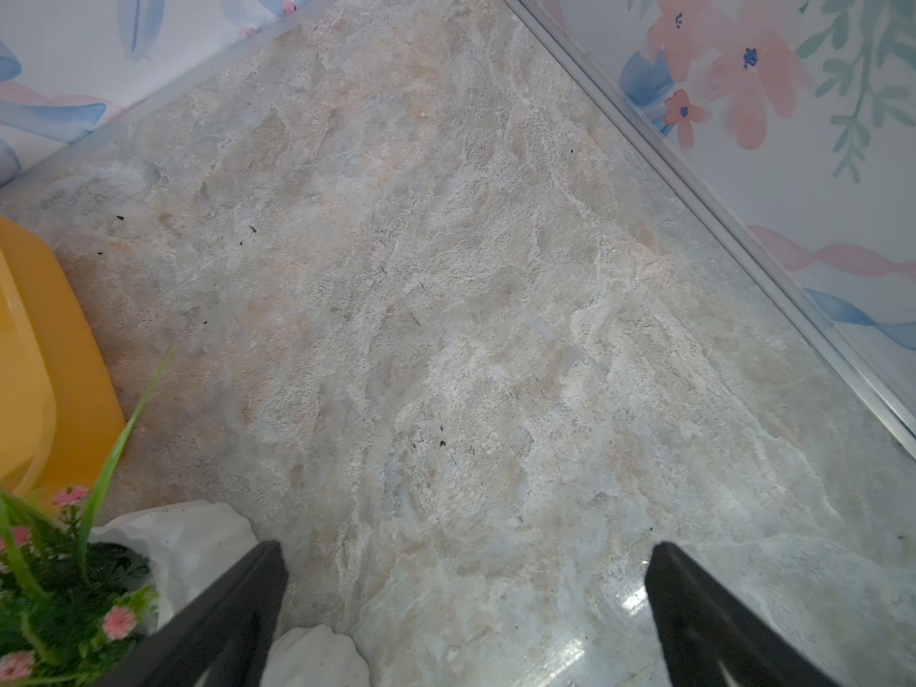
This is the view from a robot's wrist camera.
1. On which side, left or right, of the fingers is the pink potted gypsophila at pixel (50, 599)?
Left
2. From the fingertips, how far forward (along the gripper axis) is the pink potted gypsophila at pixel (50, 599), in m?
Approximately 0.039 metres
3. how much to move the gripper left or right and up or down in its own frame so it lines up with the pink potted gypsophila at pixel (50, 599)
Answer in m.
0.184 metres to the left; 0.080 metres down
